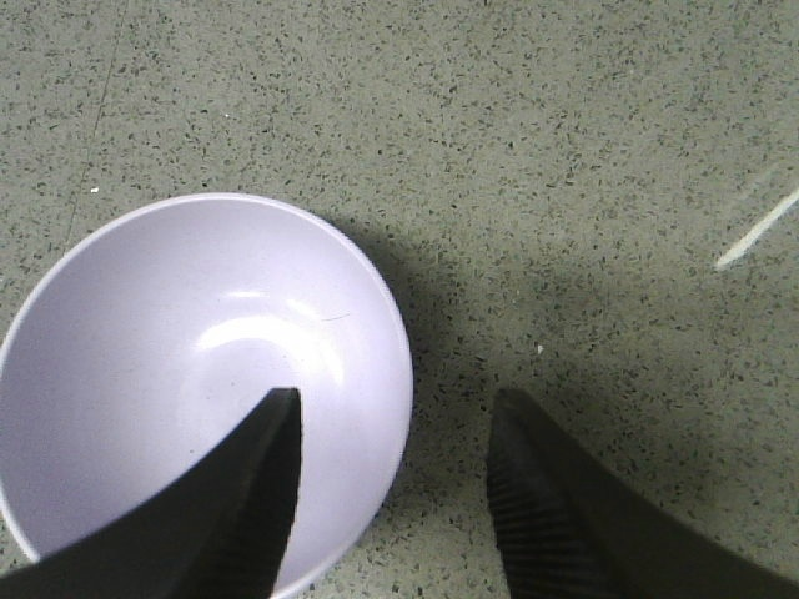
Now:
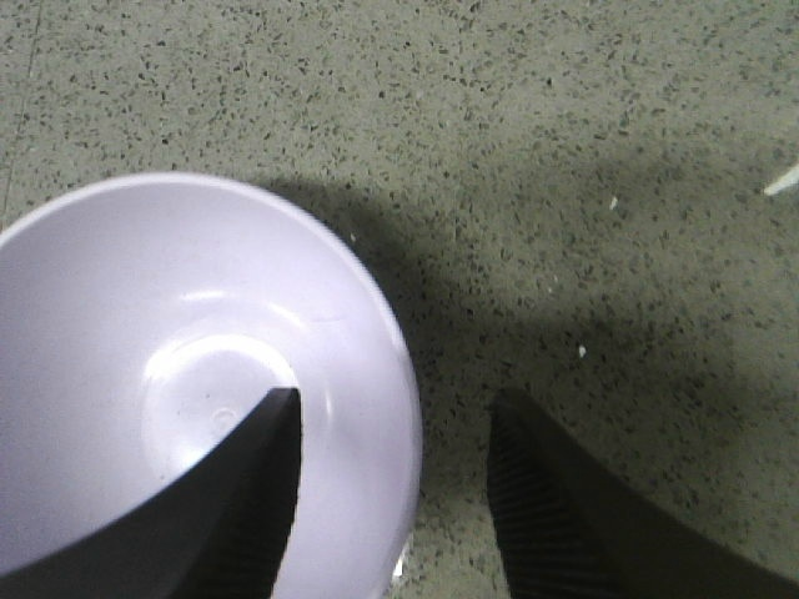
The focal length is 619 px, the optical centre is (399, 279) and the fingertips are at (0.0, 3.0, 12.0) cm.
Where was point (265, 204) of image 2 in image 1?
[297, 216]
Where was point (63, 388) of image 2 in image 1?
[113, 373]
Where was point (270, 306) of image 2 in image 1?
[291, 308]
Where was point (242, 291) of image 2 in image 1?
[269, 294]
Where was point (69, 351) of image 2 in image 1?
[122, 340]
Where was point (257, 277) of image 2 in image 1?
[282, 282]
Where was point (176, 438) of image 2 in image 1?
[205, 420]
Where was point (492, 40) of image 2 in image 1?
[466, 114]
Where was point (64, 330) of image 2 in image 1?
[120, 322]
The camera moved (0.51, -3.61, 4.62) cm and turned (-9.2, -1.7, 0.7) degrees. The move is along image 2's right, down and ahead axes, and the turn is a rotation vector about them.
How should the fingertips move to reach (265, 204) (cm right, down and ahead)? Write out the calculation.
In image 1: (297, 216)
Lens distortion: small
Corrected for the turn = (297, 216) rotated by (9.2, 1.7, -0.7) degrees = (312, 115)
Shift in y = 115 - 204 = -89 px
Pixels from centre = 115 - 279 = -164 px
Depth = (focal length × move down - pixels from centre × move ahead) / shift = (619 × (-3.61) - (-164) × 4.62) / (-89) = (-2234.59 - (-757.68)) / (-89) = -1476.91 / (-89) = 16.6 cm
Right of the camera = (x - centre x) × depth / focal length = (265 - 399) × 16.6 / 619 = -3.6 cm
Down from the camera = (y - centre y) × depth / focal length = (204 - 279) × 16.6 / 619 = -2.0 cm
Offset = (right, down, depth) - fingertips = (-3.6, -2.0, 16.6) - (0.0, 3.0, 12.0) = (-3.6, -5.0, 4.6) cm
Between the fingers? no
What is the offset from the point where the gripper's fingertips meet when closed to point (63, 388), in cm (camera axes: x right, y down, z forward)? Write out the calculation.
In image 1: (113, 373)
Lens distortion: small
Corrected for the turn = (113, 373) rotated by (9.2, 1.7, -0.7) degrees = (139, 276)
Shift in y = 276 - 388 = -112 px
Pixels from centre = 276 - 279 = -3 px
Depth = (focal length × move down - pixels from centre × move ahead) / shift = (619 × (-3.61) - (-3) × 4.62) / (-112) = (-2234.59 - (-13.86)) / (-112) = -2220.73 / (-112) = 19.8 cm
Right of the camera = (x - centre x) × depth / focal length = (63 - 399) × 19.8 / 619 = -10.7 cm
Down from the camera = (y - centre y) × depth / focal length = (388 - 279) × 19.8 / 619 = 3.5 cm
Offset = (right, down, depth) - fingertips = (-10.7, 3.5, 19.8) - (0.0, 3.0, 12.0) = (-10.7, 0.5, 7.8) cm
Between the fingers? no
